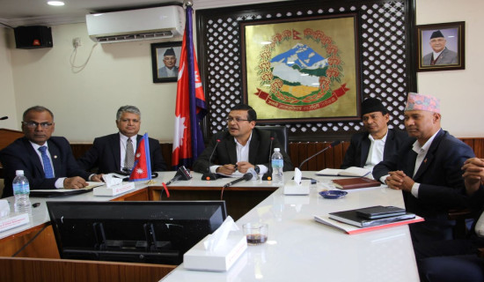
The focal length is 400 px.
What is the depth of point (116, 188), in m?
2.227
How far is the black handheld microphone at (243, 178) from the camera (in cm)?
256.8
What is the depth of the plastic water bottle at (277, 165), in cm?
253.5
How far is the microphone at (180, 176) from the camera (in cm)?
271.7
